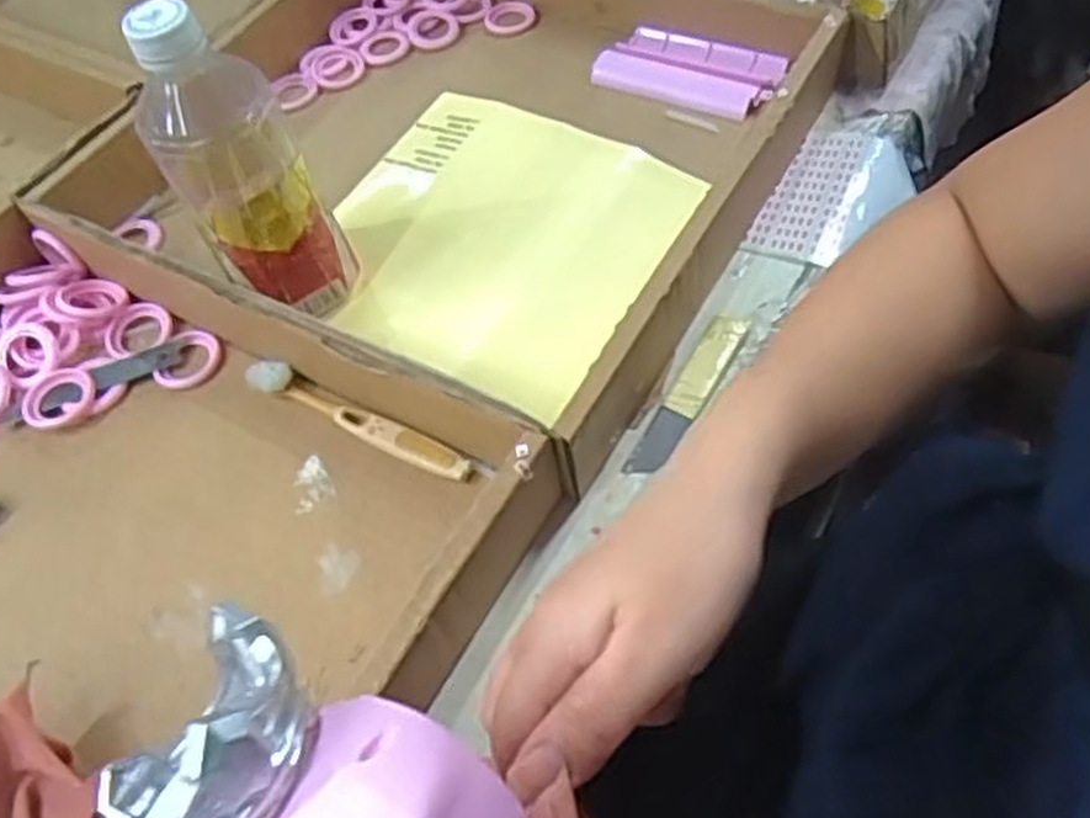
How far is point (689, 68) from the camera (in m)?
0.63
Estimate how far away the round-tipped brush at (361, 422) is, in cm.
48.4
